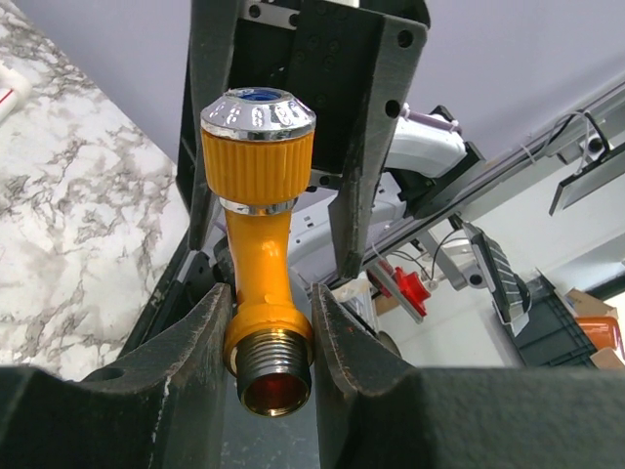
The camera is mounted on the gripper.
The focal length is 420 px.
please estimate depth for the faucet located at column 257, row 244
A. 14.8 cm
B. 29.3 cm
A. 14.8 cm

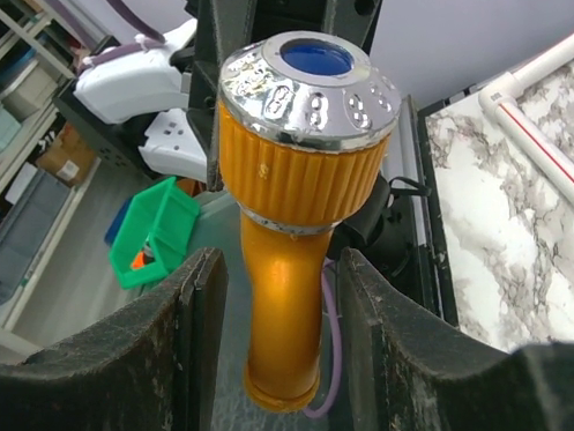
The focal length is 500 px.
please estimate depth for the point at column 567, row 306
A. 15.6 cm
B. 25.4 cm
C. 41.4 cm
C. 41.4 cm

